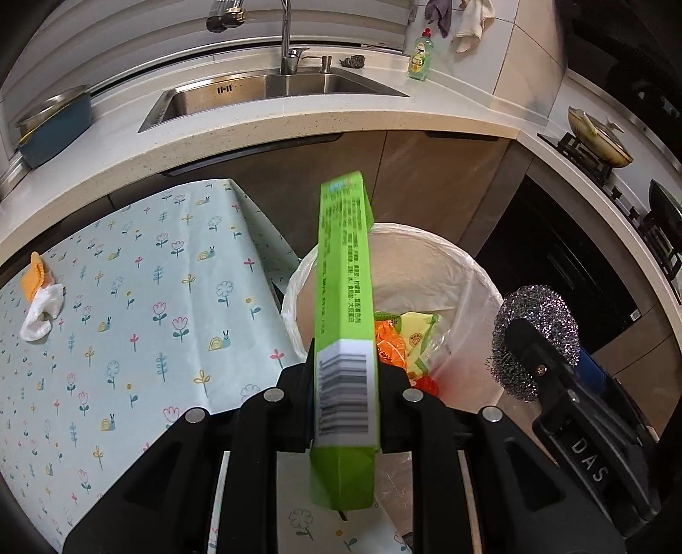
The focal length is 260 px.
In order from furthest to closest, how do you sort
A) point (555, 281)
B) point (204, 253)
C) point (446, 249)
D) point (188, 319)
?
point (555, 281) → point (446, 249) → point (204, 253) → point (188, 319)

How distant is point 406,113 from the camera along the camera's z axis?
412 mm

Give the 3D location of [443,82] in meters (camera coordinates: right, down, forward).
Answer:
(0.383, -0.729, 0.732)

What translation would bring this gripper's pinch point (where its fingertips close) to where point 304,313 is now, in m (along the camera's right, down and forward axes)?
(-0.038, 0.002, 0.133)

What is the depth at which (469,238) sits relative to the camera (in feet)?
3.179

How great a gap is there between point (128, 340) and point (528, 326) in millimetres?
300

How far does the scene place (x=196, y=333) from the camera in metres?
0.191

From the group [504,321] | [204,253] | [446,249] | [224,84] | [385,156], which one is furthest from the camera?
[224,84]

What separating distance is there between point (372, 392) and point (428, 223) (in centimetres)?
78.6

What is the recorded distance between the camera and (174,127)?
299mm

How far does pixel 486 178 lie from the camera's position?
2.428 ft

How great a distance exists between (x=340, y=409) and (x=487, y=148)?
2.648ft

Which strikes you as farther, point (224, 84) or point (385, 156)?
point (224, 84)

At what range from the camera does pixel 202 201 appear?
0.961 ft

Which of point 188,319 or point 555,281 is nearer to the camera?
point 188,319

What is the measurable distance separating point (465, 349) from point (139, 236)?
0.451m

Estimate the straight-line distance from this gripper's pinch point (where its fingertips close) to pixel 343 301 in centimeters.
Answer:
5.1

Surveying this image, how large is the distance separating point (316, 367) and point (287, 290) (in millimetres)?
166

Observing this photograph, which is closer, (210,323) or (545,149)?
(210,323)

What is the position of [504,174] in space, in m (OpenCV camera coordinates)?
(0.546, -0.346, 0.713)

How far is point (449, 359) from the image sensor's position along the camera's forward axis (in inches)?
13.85

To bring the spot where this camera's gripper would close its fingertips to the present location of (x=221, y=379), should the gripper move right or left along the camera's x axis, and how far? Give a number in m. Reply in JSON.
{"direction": "left", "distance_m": 0.090}

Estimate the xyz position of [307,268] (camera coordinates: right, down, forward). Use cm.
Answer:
(-3.5, -0.9, 26.5)

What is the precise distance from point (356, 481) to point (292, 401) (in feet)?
0.108

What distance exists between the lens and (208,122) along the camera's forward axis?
1.002 ft

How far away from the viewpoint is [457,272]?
32.2 cm

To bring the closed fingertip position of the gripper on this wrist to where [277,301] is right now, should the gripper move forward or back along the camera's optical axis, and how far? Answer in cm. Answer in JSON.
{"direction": "forward", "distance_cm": 10.9}
